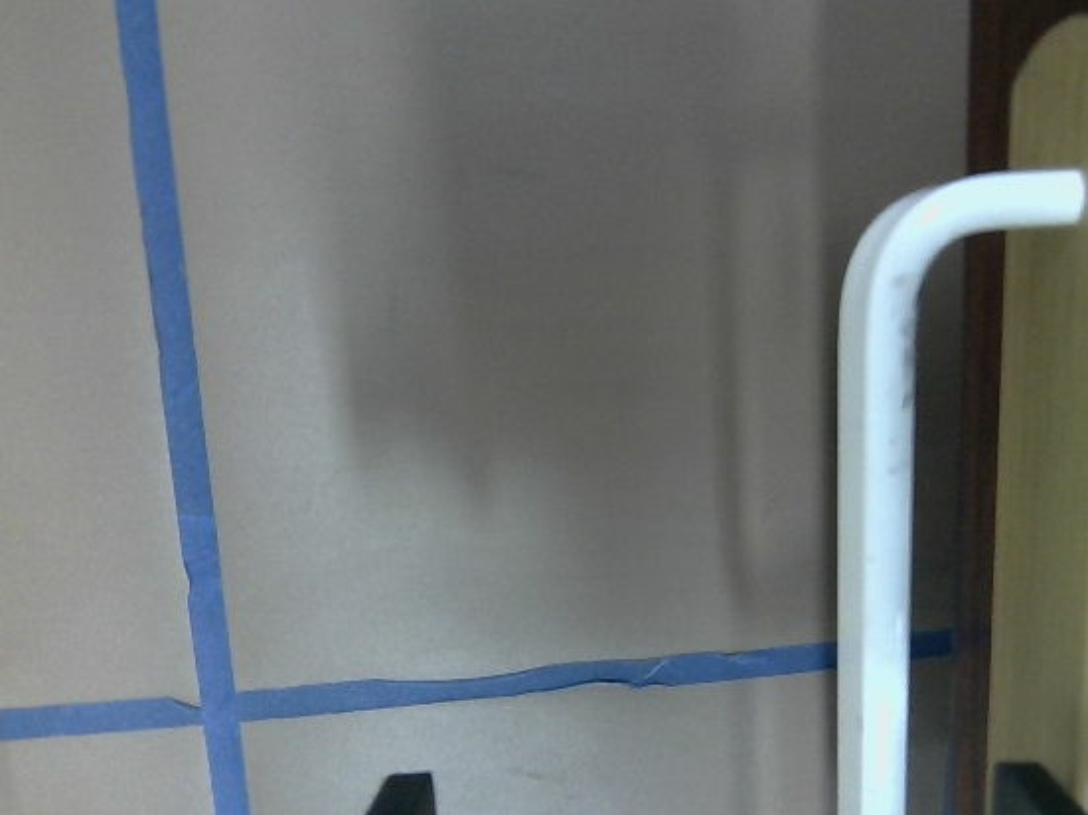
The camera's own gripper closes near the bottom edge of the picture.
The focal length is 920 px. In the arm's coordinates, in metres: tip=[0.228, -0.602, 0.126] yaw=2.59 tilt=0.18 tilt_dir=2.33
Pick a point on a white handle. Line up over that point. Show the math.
White handle: at (867, 577)
Going straight down, the gripper lands at: (603, 577)
Offset right in the picture ≈ 0.020 m
Offset up in the picture ≈ 0.043 m
Picture right, in the arm's axes = (cos(yaw), sin(yaw)) = (cos(2.59), sin(2.59)) = (-0.852, 0.524)
Picture up, in the arm's axes = (-sin(yaw), cos(yaw)) = (-0.524, -0.852)
Move = offset right * picture right + offset up * picture up = 0.020 * (-0.852, 0.524) + 0.043 * (-0.524, -0.852) = (-0.040, -0.026) m
Target = tip + move = (0.228, -0.602) + (-0.040, -0.026) = (0.188, -0.628) m
Distance to move = sqrt((-0.040)^2 + (-0.026)^2) = 0.048 m
Lined up to begin with (within 0.02 m)? 0.048 >= 0.02, so no
